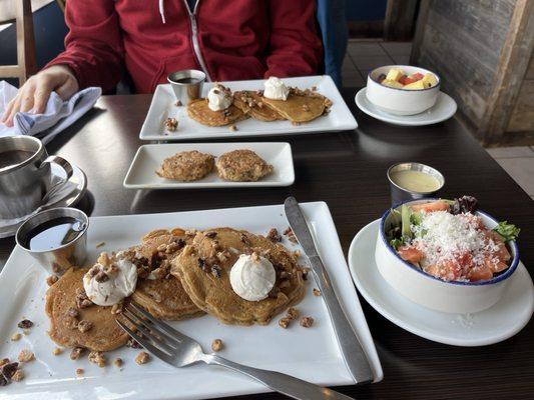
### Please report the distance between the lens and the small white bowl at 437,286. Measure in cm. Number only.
51.6

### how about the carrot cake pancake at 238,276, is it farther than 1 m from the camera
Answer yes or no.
No.

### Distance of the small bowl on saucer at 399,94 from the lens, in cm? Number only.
83.6

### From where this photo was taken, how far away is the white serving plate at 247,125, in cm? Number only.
86.9

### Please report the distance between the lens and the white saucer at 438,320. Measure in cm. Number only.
53.2

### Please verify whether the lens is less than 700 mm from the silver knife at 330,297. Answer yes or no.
Yes.

